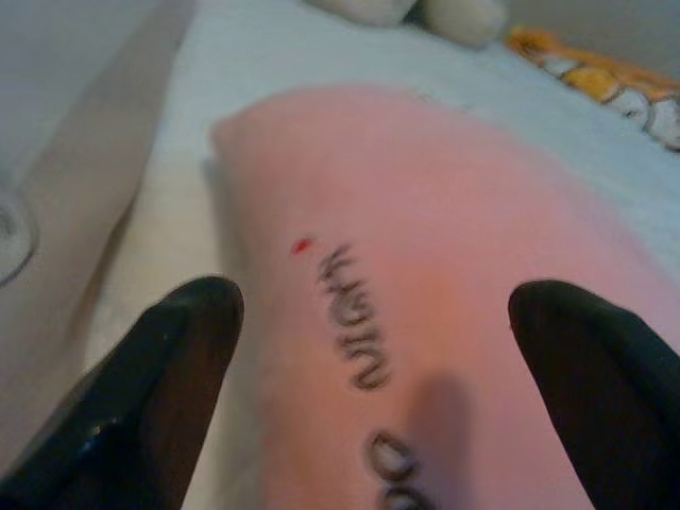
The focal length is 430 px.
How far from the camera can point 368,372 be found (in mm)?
137

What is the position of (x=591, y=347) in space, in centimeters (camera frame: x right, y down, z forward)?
(4.4, 1.6, 7.7)

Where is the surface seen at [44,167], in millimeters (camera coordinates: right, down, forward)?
(-144, -43, 209)

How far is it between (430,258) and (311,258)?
0.049 metres

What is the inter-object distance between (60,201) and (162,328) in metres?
0.183

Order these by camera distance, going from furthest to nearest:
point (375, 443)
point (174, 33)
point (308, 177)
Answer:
point (174, 33) → point (308, 177) → point (375, 443)

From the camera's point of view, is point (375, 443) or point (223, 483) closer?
point (375, 443)

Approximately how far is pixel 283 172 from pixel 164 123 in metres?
0.244

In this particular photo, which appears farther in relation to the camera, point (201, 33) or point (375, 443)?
point (201, 33)

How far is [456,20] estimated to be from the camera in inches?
38.12

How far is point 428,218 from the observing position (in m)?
0.184

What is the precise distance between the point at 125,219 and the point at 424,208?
229mm

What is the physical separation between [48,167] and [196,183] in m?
0.159

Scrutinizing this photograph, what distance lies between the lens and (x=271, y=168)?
0.251m

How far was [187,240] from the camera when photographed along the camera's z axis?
12.50 inches

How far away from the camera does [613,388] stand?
0.071 m

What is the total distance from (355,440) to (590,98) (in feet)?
3.657

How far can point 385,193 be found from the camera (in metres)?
0.199

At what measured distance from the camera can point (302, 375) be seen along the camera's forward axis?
0.146 meters

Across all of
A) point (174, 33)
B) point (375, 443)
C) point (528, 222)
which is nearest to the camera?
point (375, 443)

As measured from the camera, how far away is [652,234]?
57.9 cm

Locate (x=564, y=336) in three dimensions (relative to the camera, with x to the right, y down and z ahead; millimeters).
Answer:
(43, 16, 86)

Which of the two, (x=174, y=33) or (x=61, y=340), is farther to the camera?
(x=174, y=33)
